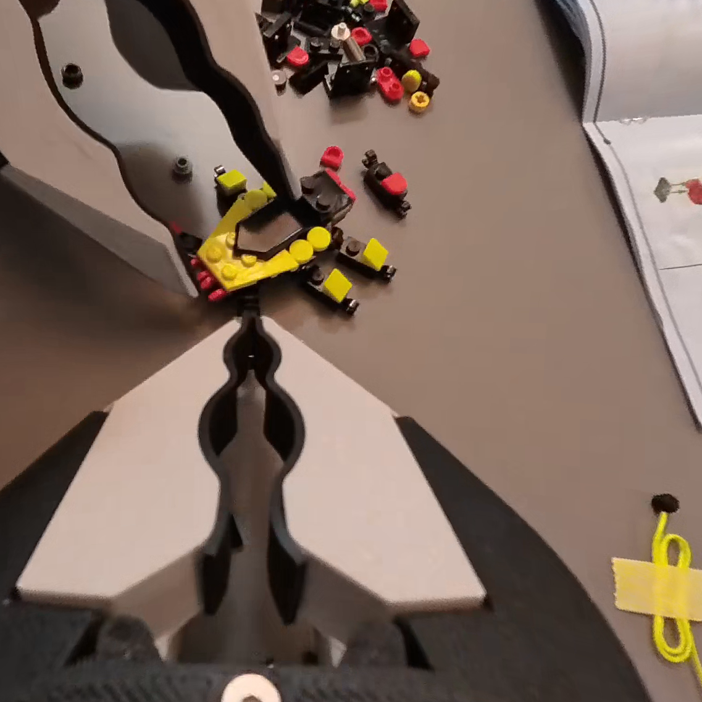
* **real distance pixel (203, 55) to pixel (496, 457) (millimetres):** 155
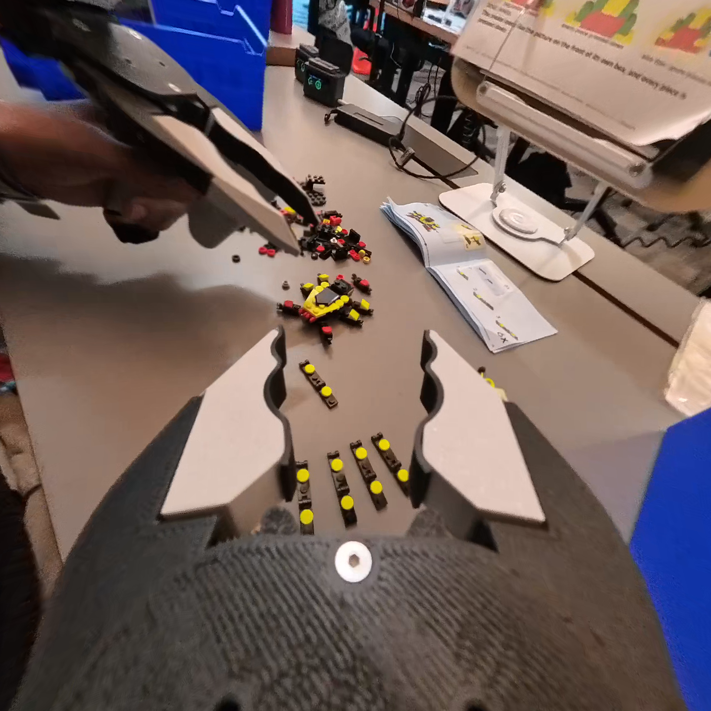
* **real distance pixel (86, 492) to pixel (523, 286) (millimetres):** 461
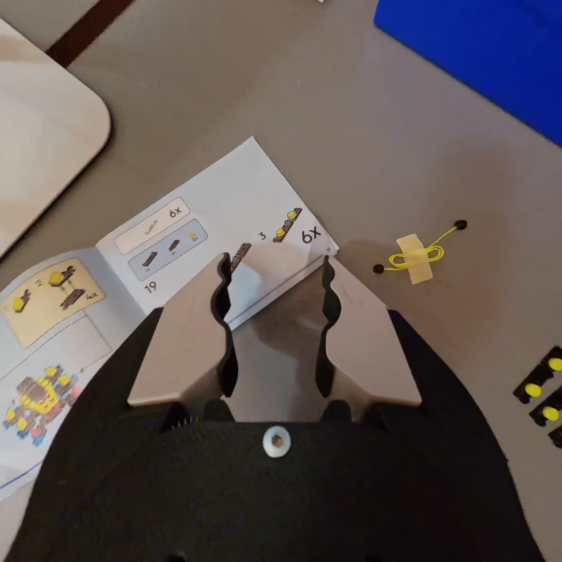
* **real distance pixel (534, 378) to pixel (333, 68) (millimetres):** 265
